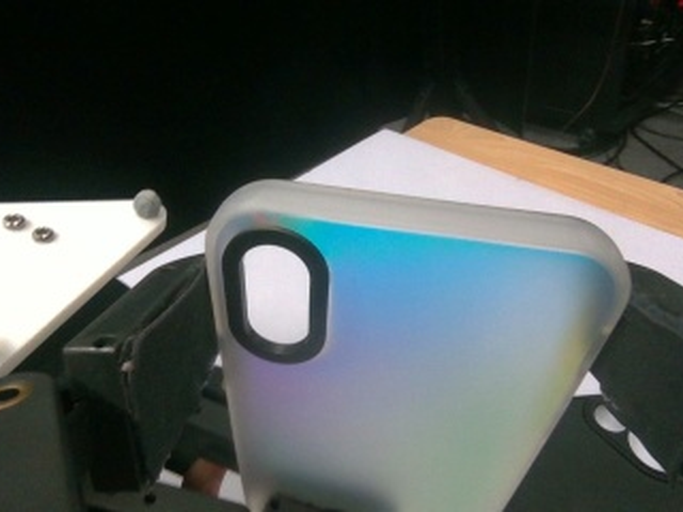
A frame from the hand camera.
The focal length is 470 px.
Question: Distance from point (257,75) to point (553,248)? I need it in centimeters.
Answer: 117.0 cm

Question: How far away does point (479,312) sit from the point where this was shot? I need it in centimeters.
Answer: 7.7 cm

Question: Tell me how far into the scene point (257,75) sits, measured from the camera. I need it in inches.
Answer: 44.4 in

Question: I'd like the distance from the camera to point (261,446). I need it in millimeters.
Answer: 100 mm

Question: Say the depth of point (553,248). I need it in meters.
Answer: 0.070 m

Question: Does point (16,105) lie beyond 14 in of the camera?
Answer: Yes

